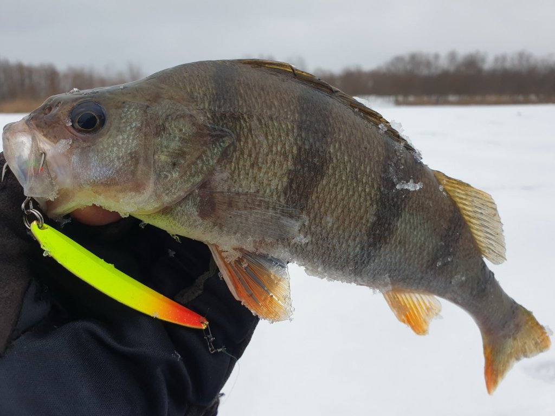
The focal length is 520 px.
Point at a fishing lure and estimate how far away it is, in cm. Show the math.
Pixel: (107, 274)
Endpoints: (23, 221), (203, 329)
Apparent size = √((203 − 23)² + (329 − 221)²) = 210 px
True size ≈ 7.2 cm
Depth = focal length × true size / apparent size = 520 × 7.2 / 210 = 17.8 cm
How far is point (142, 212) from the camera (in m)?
0.18
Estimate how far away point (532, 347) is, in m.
0.23
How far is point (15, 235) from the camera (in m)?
0.18
